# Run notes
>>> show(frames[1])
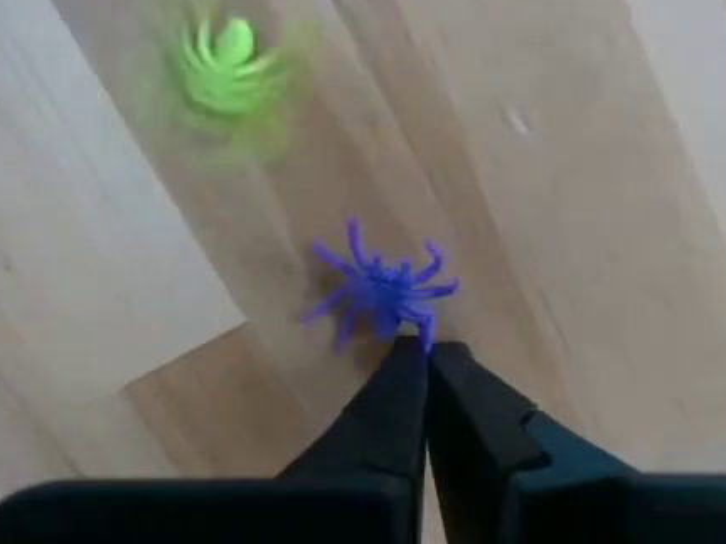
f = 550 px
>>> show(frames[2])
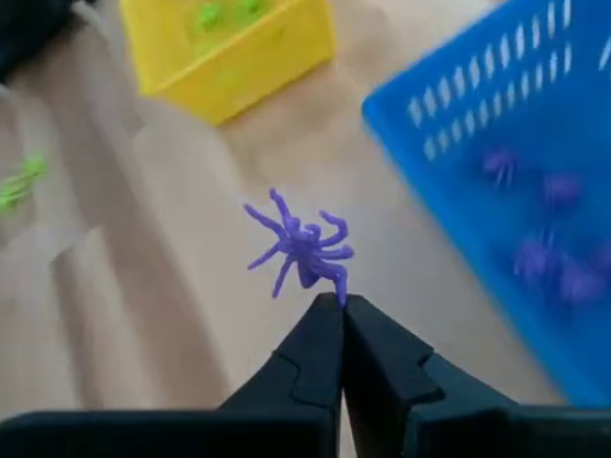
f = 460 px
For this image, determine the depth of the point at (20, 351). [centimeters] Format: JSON {"value_cm": 28.5}
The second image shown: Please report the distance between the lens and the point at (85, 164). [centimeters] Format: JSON {"value_cm": 32.7}
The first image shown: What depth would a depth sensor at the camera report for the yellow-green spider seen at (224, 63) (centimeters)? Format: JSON {"value_cm": 9.6}
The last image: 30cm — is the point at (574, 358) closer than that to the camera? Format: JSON {"value": true}
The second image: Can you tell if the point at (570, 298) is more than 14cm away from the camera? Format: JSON {"value": true}
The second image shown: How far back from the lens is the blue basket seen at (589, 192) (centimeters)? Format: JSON {"value_cm": 19.4}
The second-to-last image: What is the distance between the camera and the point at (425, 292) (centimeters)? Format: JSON {"value_cm": 10.4}
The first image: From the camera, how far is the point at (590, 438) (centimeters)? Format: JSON {"value_cm": 11.0}
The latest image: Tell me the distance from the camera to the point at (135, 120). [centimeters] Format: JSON {"value_cm": 32.3}
